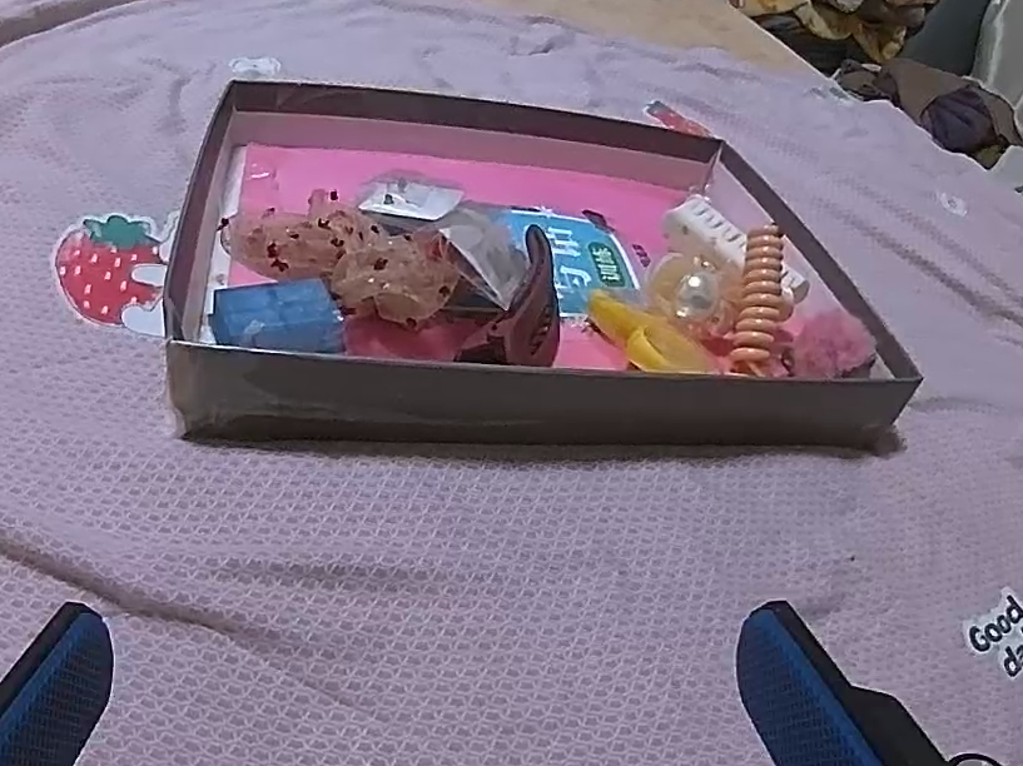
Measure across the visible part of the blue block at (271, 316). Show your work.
True span: about 4.5 cm
Edges: (212, 316), (341, 316)
Span in pixels = 341 - 212 = 129 px
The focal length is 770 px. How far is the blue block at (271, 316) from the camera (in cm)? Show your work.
Distance from the camera = focal length * true span / span in pixels = 770 * 4.5 / 129 = 26.9 cm
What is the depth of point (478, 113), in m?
0.416
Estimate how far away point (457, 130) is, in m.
0.419
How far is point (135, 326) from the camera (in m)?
0.286
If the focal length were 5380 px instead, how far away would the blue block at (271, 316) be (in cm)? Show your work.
Distance from the camera = focal length * true span / span in pixels = 5380 * 4.5 / 129 = 187.7 cm
